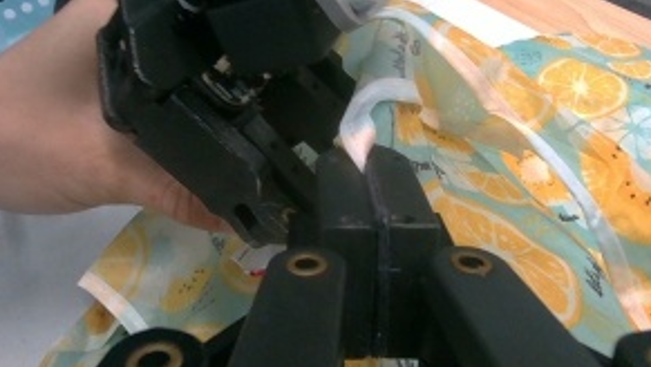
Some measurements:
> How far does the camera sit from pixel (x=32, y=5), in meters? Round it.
It's roughly 0.41 m from the lens.
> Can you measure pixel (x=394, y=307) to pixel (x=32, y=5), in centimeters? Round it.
Just about 46 cm.
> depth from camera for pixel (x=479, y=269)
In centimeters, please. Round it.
Close to 7 cm.
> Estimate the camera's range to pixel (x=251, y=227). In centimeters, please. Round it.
The camera is 15 cm from pixel (x=251, y=227).
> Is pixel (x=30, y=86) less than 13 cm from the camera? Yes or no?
no
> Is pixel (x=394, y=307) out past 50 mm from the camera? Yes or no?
yes
